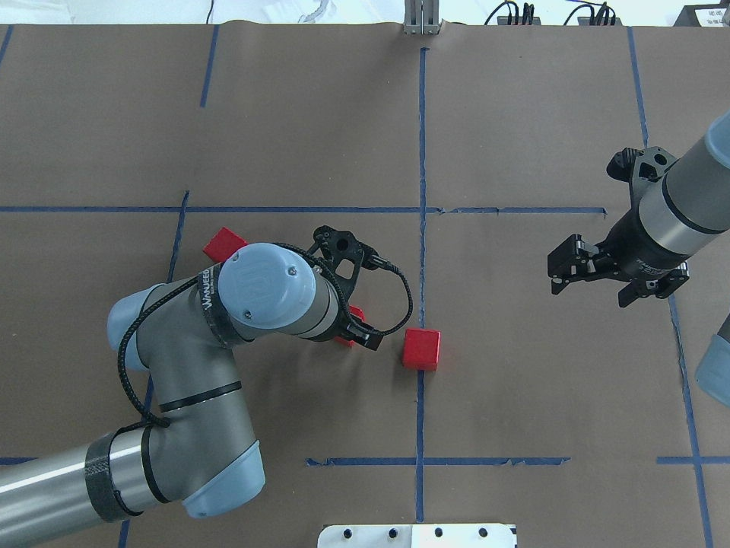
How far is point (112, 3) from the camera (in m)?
1.199
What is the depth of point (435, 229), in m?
0.886
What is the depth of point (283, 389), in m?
0.791
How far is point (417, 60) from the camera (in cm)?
101.1
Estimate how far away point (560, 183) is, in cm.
92.1
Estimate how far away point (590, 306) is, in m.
0.840
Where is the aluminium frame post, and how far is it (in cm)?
(420, 17), 99.3 cm
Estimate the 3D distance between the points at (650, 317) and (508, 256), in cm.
24.0
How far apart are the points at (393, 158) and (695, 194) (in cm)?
58.2
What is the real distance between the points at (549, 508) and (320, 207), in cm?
58.4
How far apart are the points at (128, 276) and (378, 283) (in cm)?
40.0
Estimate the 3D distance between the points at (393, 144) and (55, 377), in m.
0.639
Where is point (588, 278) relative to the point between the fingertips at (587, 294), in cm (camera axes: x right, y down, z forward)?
-1.8, -2.0, -6.9
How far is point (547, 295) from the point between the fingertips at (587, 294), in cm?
17.5
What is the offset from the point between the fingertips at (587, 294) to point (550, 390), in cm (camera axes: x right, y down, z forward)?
-2.0, 14.7, 11.8
